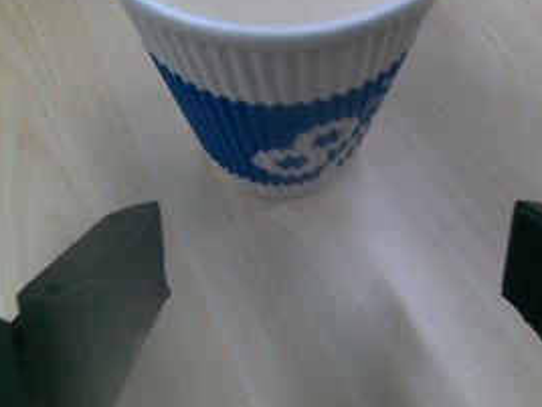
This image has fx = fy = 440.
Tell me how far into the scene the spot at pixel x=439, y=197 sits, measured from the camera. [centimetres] approximately 15.6 centimetres
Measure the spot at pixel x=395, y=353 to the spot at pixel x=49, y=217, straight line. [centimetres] approximately 12.7 centimetres
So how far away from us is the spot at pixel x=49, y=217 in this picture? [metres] approximately 0.159 metres
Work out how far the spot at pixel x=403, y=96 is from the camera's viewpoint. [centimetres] approximately 17.4 centimetres
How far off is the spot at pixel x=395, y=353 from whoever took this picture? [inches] approximately 5.4 inches
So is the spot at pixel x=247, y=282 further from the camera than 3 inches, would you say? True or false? true
